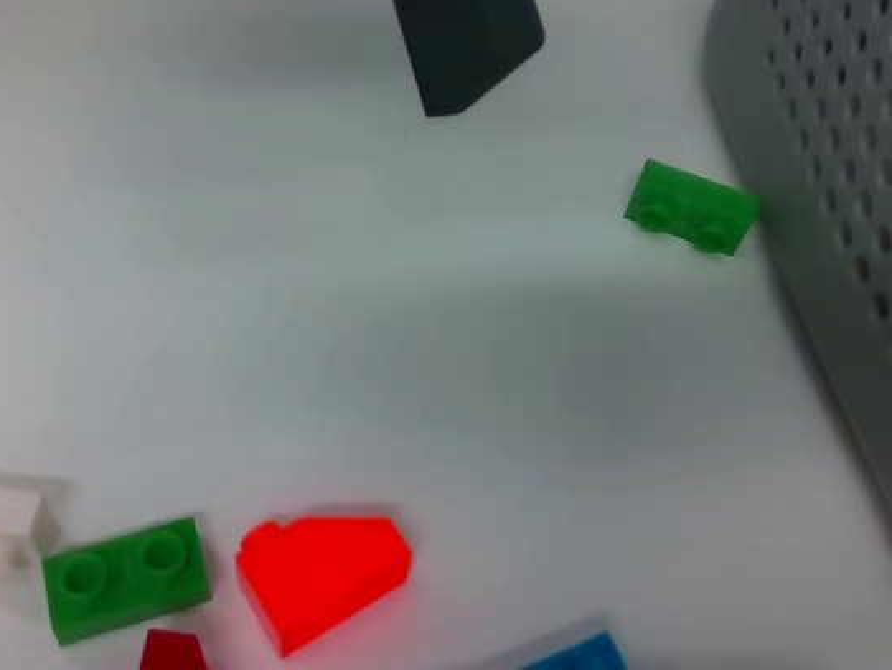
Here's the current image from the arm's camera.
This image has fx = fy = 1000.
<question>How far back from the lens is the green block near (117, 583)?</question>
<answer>20 centimeters</answer>
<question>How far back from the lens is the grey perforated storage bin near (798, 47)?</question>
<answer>25 centimeters</answer>
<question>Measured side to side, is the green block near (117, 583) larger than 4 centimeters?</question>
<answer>no</answer>
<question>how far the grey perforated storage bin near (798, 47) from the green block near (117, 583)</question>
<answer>20 centimeters</answer>
